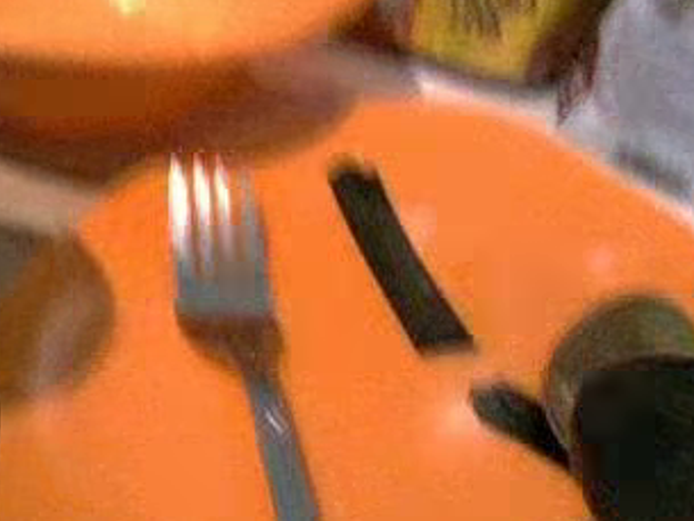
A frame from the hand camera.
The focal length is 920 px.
Say whether the orange plate located at (449, 469) is located less than 10 inches from the camera that shot this. Yes or no? Yes.
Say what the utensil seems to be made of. It seems to be made of metal.
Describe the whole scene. The view is a blurry close-up of a bright orange surface with a curved edge, holding a silver-grey fork and a black strip. Dark or brownish rounded shapes come in from the left and right sides. Another orange, rounded object is at the top left, and blurry yellow and grey areas are at the top right.
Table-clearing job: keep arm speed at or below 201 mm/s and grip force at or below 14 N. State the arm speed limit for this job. 201 mm/s
How far is the spot at pixel (686, 428) from me, looking through this camera? Roughly is fine. 3 inches.
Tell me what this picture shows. A fork and a short black strip lie on a bright orange surface, with another orange, rounded object at the top left and a dark, rounded object at the lower right.
